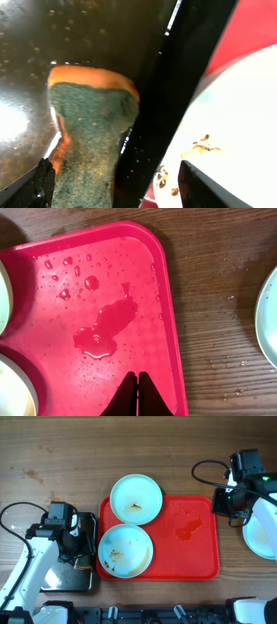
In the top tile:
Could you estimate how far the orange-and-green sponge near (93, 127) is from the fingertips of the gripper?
Estimated at 0.025 meters.

